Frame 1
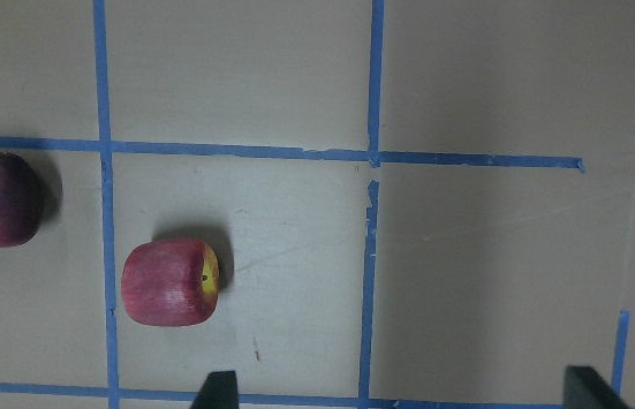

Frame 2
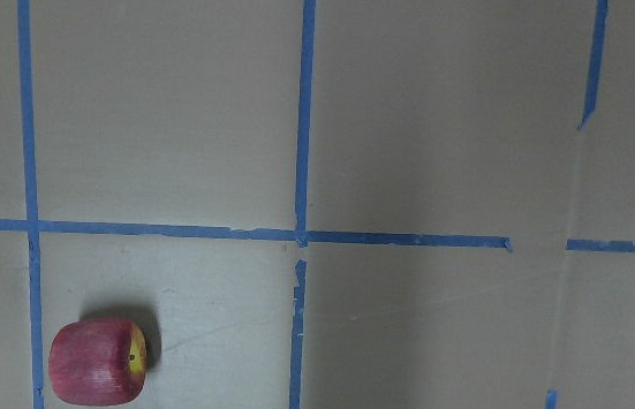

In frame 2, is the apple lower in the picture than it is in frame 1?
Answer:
Yes.
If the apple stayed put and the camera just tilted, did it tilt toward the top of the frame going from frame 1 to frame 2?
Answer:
Yes.
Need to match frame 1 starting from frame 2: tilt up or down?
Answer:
Down.
